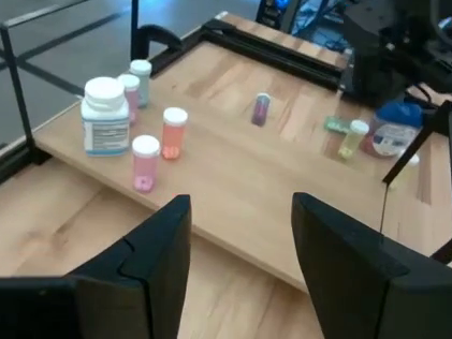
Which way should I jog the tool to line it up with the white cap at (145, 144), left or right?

left

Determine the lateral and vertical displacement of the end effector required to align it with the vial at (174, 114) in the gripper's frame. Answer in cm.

4.9 left / 3.8 down

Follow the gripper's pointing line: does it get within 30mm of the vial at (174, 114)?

No.

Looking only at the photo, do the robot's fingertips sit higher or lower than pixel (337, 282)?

Higher.

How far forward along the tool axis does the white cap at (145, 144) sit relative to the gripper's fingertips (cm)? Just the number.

22.0

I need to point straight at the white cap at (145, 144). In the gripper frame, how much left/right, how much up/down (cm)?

7.3 left / 5.5 down

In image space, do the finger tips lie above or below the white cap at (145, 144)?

Below.

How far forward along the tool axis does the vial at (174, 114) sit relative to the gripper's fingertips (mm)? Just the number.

272

